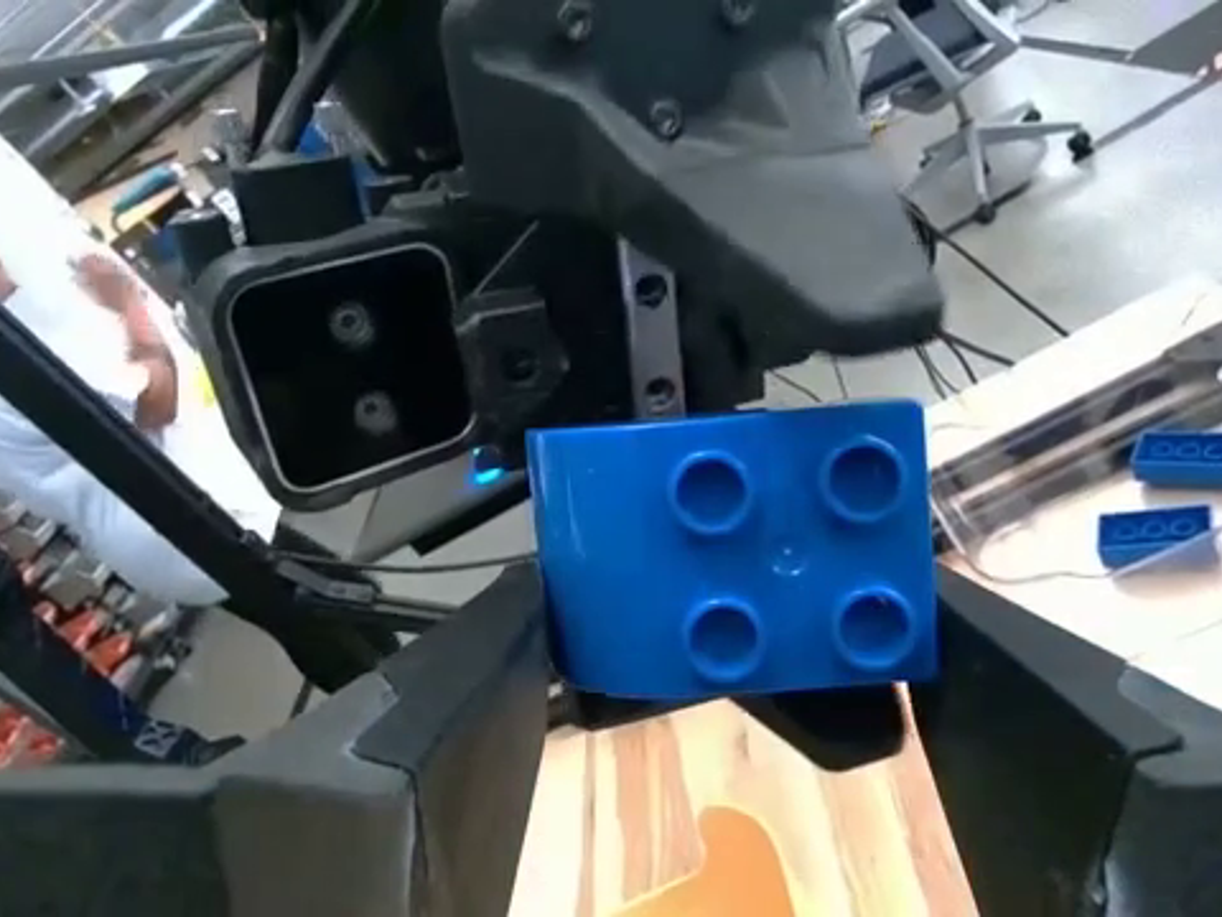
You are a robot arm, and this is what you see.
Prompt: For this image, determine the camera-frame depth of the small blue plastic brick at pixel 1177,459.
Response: 54.8 cm

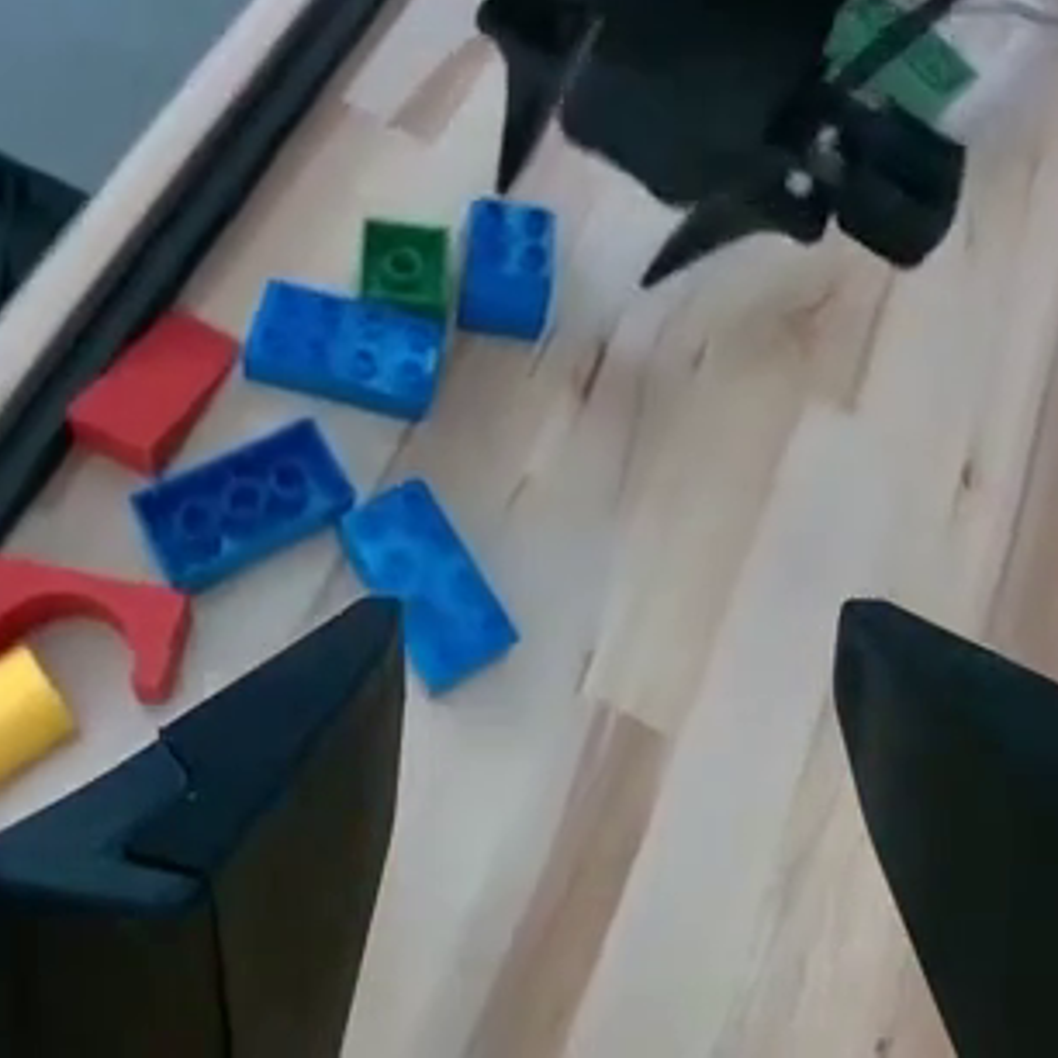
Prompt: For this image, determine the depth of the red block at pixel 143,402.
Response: 36.1 cm

